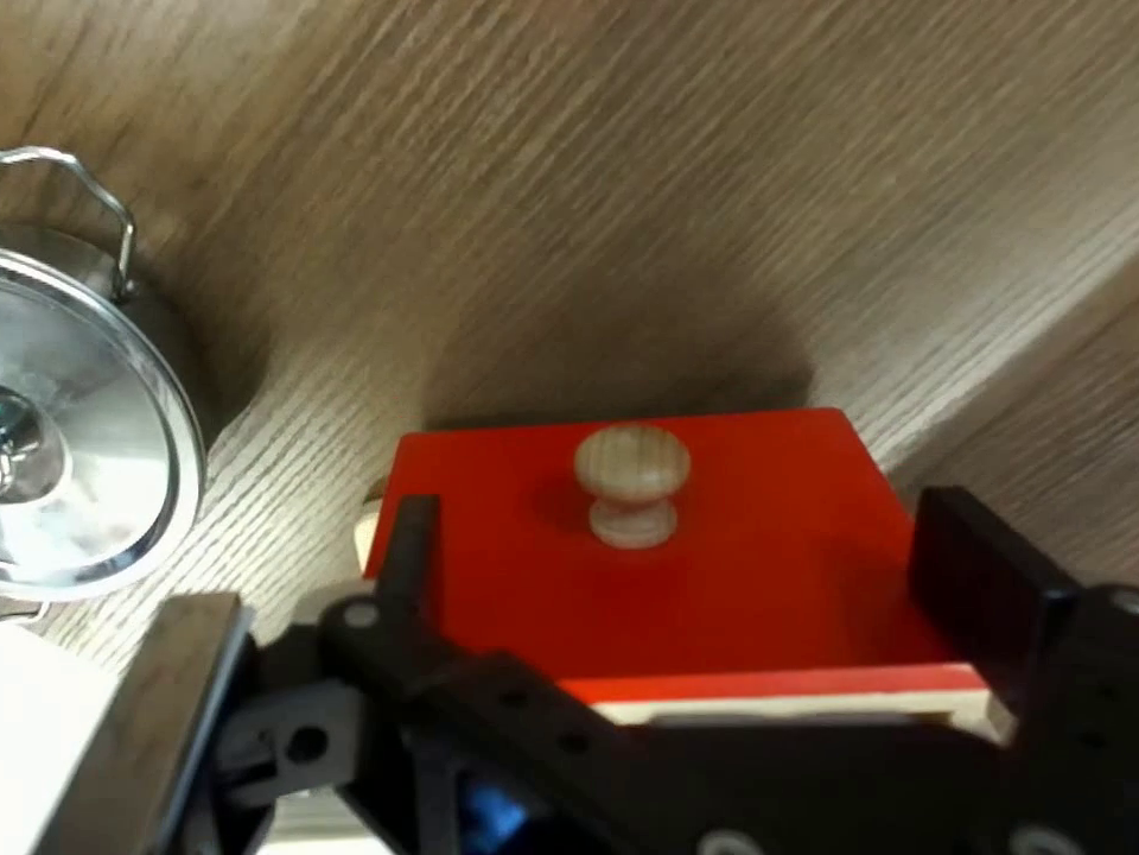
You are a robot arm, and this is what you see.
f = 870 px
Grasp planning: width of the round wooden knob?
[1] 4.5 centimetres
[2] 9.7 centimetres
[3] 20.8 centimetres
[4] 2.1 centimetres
4
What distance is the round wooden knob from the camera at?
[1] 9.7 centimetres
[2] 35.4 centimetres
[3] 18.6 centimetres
3
